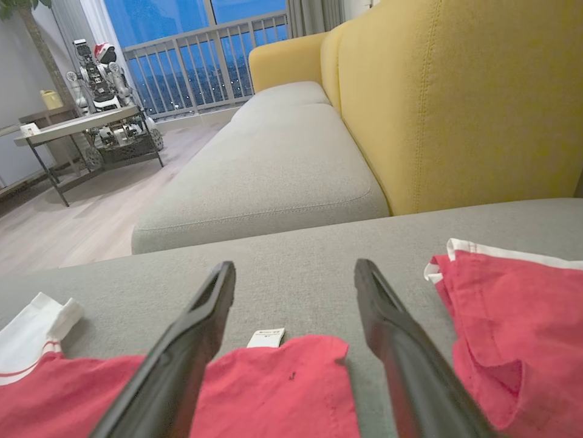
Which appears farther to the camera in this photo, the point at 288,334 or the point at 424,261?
the point at 424,261

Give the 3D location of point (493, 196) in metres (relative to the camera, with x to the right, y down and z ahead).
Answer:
(0.320, -0.036, 0.474)

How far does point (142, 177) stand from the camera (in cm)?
205.9

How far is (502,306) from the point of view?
197mm

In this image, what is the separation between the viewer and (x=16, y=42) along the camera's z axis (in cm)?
247.1

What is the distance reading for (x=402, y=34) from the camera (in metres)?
0.460

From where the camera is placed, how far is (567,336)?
0.173m

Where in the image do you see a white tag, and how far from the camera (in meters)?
(266, 338), 0.260 meters

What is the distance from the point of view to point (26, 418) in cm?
22.1

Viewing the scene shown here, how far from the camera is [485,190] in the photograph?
1.547ft

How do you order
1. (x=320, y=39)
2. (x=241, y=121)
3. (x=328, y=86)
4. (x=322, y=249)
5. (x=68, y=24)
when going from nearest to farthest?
(x=322, y=249), (x=241, y=121), (x=328, y=86), (x=320, y=39), (x=68, y=24)

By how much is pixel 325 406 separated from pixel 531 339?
0.418ft

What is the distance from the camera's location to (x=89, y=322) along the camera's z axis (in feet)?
1.079

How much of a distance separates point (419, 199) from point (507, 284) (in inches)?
12.57

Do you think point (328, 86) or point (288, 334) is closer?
point (288, 334)

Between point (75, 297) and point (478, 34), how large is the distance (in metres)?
0.618

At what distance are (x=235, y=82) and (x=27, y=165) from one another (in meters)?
2.071

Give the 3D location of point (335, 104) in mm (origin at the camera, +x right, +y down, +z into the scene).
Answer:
(218, -566, 1487)
